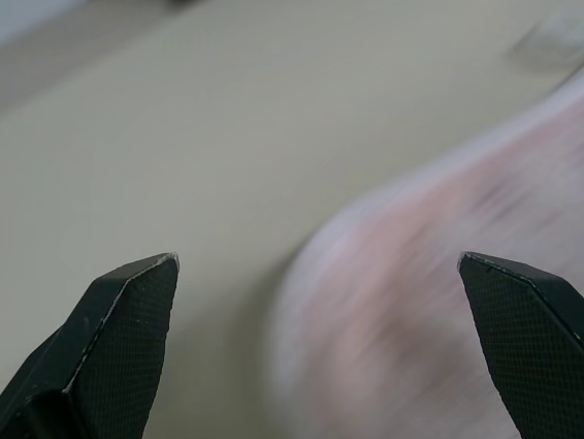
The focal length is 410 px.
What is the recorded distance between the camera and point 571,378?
63 millimetres

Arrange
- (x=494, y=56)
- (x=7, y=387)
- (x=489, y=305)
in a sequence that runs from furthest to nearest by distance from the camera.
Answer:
(x=494, y=56), (x=489, y=305), (x=7, y=387)

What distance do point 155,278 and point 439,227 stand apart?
0.112 m

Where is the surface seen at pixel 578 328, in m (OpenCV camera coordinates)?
(0.045, 0.017, 0.064)

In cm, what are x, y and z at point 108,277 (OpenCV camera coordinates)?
(-3.4, 1.1, 7.5)

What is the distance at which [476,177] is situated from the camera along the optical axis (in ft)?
0.547

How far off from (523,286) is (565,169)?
0.350ft

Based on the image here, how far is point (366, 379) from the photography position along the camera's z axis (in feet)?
0.421

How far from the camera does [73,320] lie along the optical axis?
0.064 metres

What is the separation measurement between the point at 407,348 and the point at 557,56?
17.9cm

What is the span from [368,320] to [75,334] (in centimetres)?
10.2

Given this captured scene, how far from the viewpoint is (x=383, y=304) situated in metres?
0.145

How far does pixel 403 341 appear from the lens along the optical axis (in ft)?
0.440

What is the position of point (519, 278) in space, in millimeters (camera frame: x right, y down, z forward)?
(44, 11, 78)

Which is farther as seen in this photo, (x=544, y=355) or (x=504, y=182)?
(x=504, y=182)

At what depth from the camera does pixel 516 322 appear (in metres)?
0.079

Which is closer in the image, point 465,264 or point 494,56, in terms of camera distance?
point 465,264

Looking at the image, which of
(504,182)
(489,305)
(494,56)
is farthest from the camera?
(494,56)

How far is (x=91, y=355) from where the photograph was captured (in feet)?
0.192

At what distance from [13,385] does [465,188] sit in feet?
0.521

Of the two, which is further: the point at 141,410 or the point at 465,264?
the point at 465,264

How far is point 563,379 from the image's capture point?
0.065 m

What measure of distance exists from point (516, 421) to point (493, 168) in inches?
4.40
